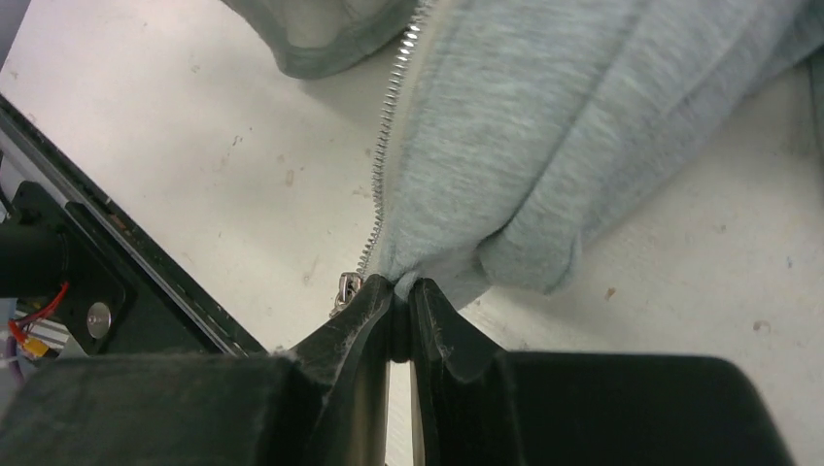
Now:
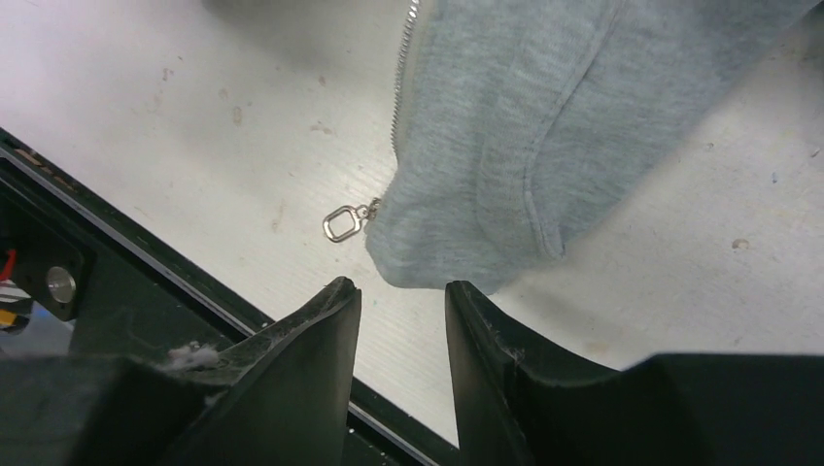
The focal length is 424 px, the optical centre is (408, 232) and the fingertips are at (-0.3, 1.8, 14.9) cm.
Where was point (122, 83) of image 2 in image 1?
[198, 145]
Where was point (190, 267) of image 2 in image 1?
[220, 313]
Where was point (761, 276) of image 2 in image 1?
[787, 360]
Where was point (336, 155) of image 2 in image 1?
[371, 217]
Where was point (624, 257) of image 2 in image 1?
[642, 332]
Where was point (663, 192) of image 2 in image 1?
[678, 269]
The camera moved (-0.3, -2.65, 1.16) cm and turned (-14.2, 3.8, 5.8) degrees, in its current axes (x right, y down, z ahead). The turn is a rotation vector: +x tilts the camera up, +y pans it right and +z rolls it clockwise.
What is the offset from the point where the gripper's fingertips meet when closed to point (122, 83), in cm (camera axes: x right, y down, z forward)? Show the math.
In image 1: (198, 145)
Lens distortion: small, but the point shifts too little to triangulate reliably
Depth ≈ 28.6 cm
Right of the camera ≈ -19.6 cm
Down from the camera ≈ -10.3 cm
Offset = (right, down, depth) - fingertips = (-19.6, -10.3, 28.6) - (-0.3, 1.8, 14.9) = (-19.3, -12.1, 13.7) cm
If I closed now, would that point be between the fingertips? no
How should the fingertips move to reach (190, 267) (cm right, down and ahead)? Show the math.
In image 1: (220, 313)
Lens distortion: small
With the camera's turn undone = (220, 313) rotated by (14.2, -3.8, -5.8) degrees = (194, 228)
Parallax in y = 228 - 267 = -39 px
Pixels from centre = 228 - 232 = -4 px
Depth = (focal length * move down - pixels from centre * move ahead) / parallax = (424 * (-2.65) - (-4) * 1.16) / (-39) = (-1123.6 - (-4.64)) / (-39) = -1118.96 / (-39) = 28.7 cm
Right of the camera = (x - centre x) * depth / focal length = (190 - 408) * 28.7 / 424 = -14.8 cm
Down from the camera = (y - centre y) * depth / focal length = (267 - 232) * 28.7 / 424 = 2.4 cm
Offset = (right, down, depth) - fingertips = (-14.8, 2.4, 28.7) - (-0.3, 1.8, 14.9) = (-14.5, 0.6, 13.8) cm
If I closed now, would that point be between the fingertips? no
